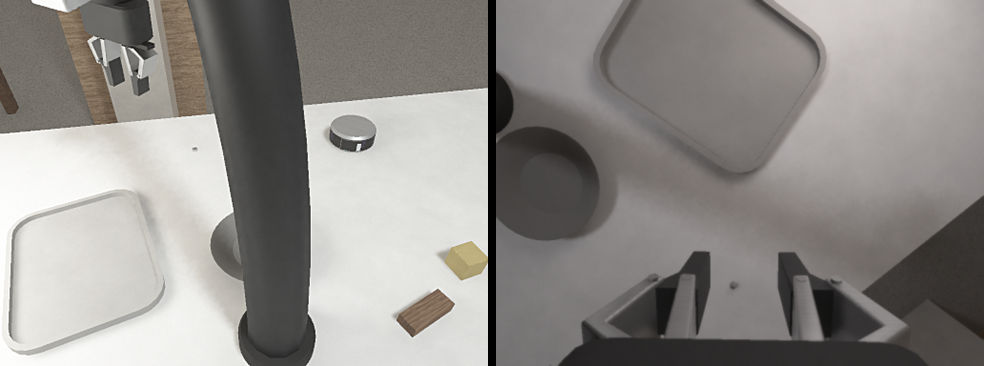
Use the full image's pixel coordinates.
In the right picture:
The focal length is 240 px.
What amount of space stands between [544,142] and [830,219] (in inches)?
14.89

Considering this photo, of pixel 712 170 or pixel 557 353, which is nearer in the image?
pixel 712 170

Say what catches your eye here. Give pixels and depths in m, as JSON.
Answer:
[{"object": "plate", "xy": [543, 183], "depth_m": 0.307}, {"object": "tray", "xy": [712, 72], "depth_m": 0.298}]

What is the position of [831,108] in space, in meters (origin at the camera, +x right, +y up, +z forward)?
(0.119, 0.096, 0.309)

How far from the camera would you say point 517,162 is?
0.983 feet

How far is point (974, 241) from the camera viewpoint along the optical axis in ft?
3.612

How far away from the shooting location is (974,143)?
0.319m

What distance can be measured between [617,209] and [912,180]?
1.307ft

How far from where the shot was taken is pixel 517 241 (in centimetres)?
31.8

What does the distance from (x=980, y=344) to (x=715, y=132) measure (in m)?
1.248

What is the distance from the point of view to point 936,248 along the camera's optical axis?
1100 mm

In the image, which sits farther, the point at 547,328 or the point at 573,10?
the point at 547,328

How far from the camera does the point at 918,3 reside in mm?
298

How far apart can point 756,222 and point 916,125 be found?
24.6 cm

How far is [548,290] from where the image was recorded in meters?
0.326

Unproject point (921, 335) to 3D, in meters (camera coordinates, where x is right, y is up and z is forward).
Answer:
(0.774, -0.652, 1.017)

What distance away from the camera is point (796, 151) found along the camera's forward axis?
31.4 centimetres

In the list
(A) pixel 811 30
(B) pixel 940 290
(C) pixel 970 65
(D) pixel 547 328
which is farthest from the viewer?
(B) pixel 940 290
